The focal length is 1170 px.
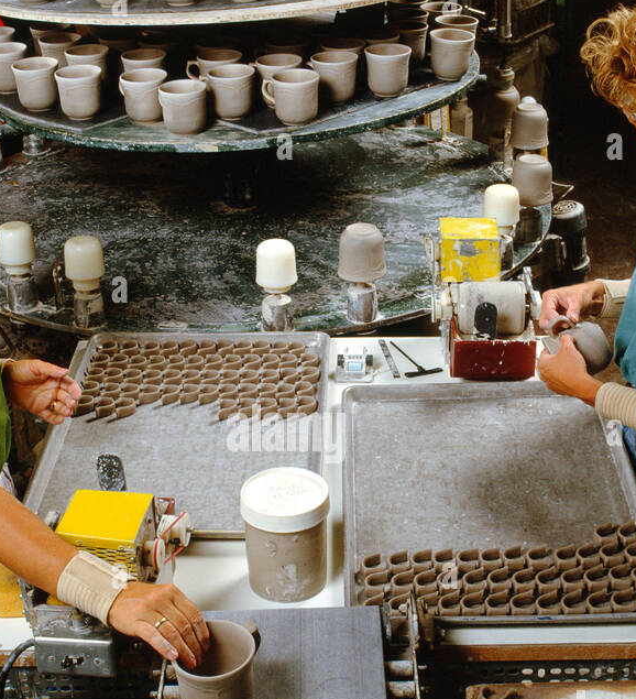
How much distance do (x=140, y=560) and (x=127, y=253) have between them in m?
1.71

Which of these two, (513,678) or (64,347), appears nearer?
(513,678)

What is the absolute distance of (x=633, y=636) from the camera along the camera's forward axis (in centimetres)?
211

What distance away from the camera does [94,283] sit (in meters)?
3.10

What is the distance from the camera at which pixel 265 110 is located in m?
3.45

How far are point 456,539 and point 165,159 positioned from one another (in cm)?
245

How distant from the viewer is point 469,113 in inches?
203

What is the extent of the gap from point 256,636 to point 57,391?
1088 mm

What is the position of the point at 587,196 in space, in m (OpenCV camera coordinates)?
(1.57, -0.88, 7.07)

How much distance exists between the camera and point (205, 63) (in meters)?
3.38

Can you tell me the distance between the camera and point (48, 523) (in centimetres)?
237

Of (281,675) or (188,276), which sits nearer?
(281,675)

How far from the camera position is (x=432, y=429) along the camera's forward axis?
105 inches

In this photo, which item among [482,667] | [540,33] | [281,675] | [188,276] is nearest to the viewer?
[281,675]

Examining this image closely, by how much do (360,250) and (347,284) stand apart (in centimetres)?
21

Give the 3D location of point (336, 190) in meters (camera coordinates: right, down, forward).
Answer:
(0.06, -0.51, 3.95)

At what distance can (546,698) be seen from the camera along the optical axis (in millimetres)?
2017

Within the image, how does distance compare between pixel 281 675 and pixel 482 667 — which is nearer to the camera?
pixel 281 675

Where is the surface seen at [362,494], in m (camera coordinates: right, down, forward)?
(0.09, 0.31, 2.45)

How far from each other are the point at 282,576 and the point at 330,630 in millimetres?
306

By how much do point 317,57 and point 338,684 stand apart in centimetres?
212

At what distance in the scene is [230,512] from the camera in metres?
2.41

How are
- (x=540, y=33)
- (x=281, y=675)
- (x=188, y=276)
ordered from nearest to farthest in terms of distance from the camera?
1. (x=281, y=675)
2. (x=188, y=276)
3. (x=540, y=33)
